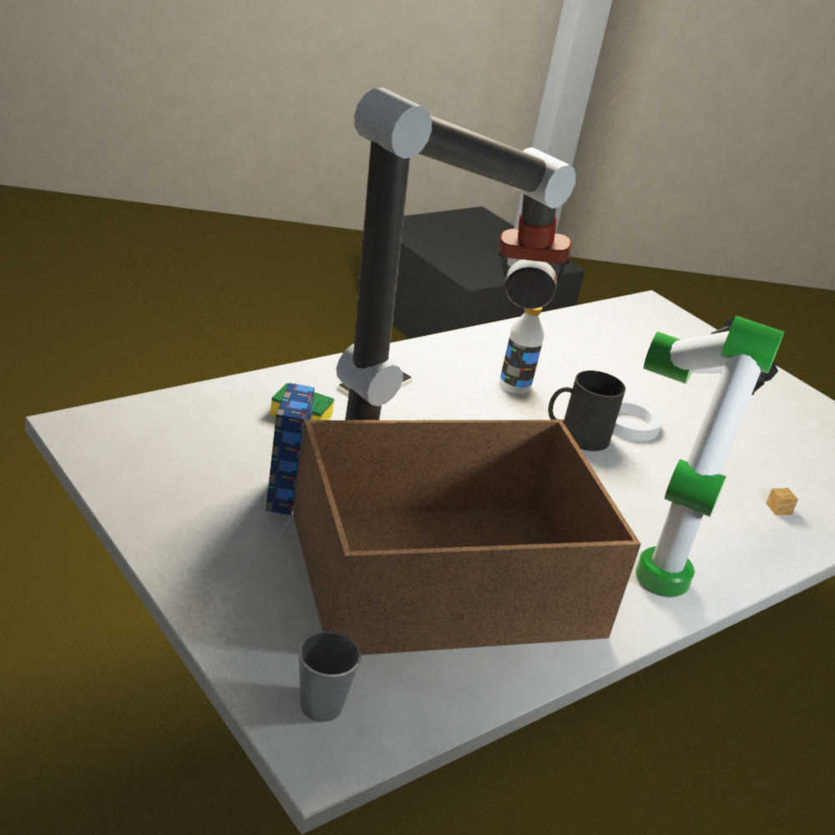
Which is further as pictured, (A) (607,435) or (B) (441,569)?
(A) (607,435)

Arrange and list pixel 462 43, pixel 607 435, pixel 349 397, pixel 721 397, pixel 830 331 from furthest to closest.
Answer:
pixel 830 331, pixel 462 43, pixel 607 435, pixel 349 397, pixel 721 397

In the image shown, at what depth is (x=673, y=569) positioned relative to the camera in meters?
1.623

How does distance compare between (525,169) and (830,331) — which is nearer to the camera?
(525,169)

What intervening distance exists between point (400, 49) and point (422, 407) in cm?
251.2

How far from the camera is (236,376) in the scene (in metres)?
1.968

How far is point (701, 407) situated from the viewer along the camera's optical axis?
2.149 metres

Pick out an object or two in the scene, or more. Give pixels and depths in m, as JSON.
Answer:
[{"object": "box", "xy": [288, 447], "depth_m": 1.588}, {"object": "can", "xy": [531, 284], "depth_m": 1.822}]

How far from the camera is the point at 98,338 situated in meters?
3.407

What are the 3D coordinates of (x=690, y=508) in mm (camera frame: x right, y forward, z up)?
(389, 1565, -131)

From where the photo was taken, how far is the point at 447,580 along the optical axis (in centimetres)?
139.3

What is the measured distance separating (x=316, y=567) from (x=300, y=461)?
0.182 metres

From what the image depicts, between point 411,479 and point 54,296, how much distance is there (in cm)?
231.1

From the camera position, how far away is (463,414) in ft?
6.501

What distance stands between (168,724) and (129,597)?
38.3 centimetres

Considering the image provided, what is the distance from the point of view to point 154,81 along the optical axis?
410.1 cm

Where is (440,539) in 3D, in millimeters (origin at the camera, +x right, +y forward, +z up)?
(35, 1656, -185)

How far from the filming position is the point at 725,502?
1875 mm
